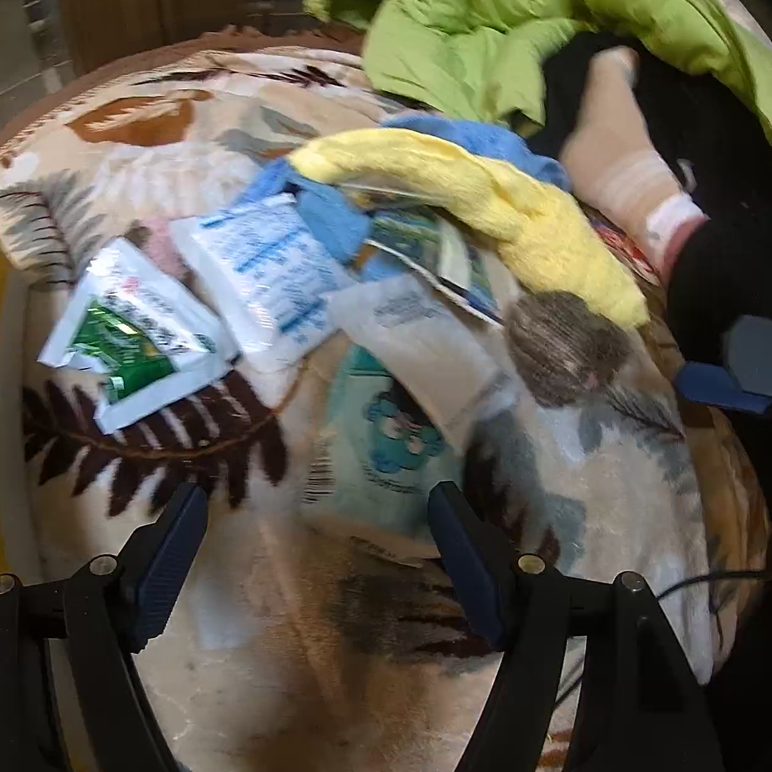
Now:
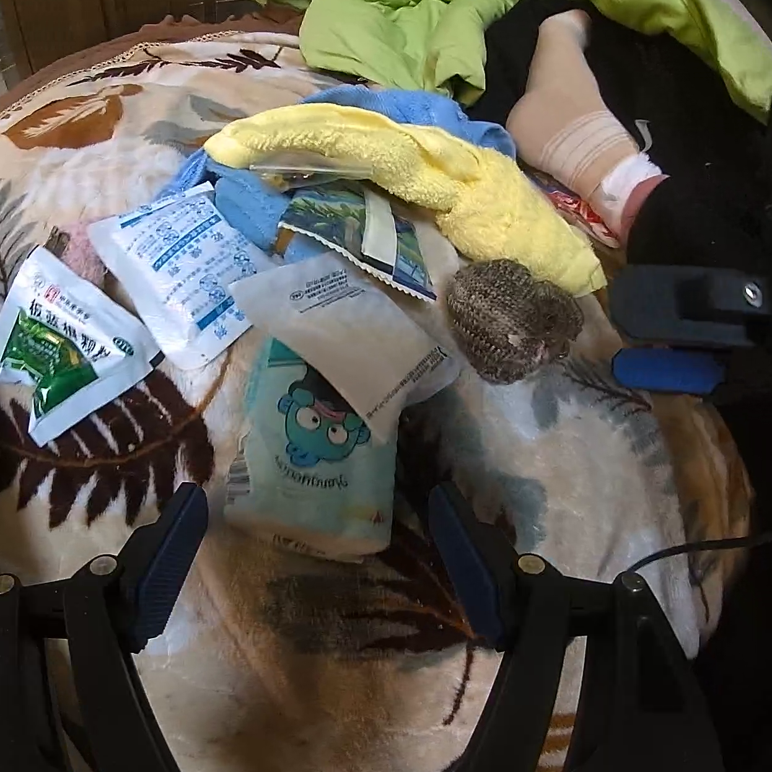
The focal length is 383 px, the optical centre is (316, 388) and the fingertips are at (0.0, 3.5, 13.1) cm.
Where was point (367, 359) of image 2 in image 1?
[443, 376]
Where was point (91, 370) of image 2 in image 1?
[168, 364]
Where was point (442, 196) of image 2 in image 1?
[507, 227]
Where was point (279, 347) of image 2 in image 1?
[364, 358]
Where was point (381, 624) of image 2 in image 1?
[433, 629]
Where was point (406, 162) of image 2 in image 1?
[480, 193]
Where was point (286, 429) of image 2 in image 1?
[372, 436]
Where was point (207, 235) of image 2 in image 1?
[293, 245]
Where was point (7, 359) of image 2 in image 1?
[79, 344]
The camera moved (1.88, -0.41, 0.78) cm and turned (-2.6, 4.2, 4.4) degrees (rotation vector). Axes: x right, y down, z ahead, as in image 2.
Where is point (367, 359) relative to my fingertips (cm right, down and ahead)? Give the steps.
Match in image 1: (443, 376)
Lens distortion: too large to triangulate
Estimated depth ≈ 12.8 cm
Right of the camera = (x - centre x) × depth / focal length = (367 - 316) × 12.8 / 383 = 1.7 cm
Down from the camera = (y - centre y) × depth / focal length = (359 - 388) × 12.8 / 383 = -1.0 cm
From the fingertips = (right, down, depth) - fingertips = (1.7, -1.0, 12.8) - (0.0, 3.5, 13.1) = (1.7, -4.5, -0.3) cm
Would the fingertips close on that exact spot? no
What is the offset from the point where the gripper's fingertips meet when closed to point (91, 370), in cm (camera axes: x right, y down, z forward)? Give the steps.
Match in image 1: (168, 364)
Lens distortion: too large to triangulate
Estimated depth ≈ 13.0 cm
Right of the camera ≈ -8.7 cm
Down from the camera ≈ -0.7 cm
From the fingertips = (right, down, depth) - fingertips = (-8.7, -0.7, 13.0) - (0.0, 3.5, 13.1) = (-8.7, -4.2, -0.1) cm
Would the fingertips close on that exact spot? no
